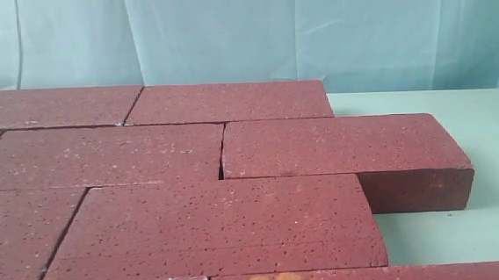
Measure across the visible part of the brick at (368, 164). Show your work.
Actual span: about 22.8 cm
Edges: (224, 170), (469, 160)
Apparent span = sqrt((469 - 224)^2 + (170 - 160)^2) = 245 px
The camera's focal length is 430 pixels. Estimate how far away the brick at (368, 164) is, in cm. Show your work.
Distance = focal length * actual span / apparent span = 430 * 22.8 / 245 = 40.0 cm
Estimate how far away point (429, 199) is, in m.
0.415
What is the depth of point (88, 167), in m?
0.411
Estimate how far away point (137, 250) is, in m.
0.314
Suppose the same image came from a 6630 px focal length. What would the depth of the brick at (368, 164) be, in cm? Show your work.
Distance = focal length * actual span / apparent span = 6630 * 22.8 / 245 = 617.0 cm
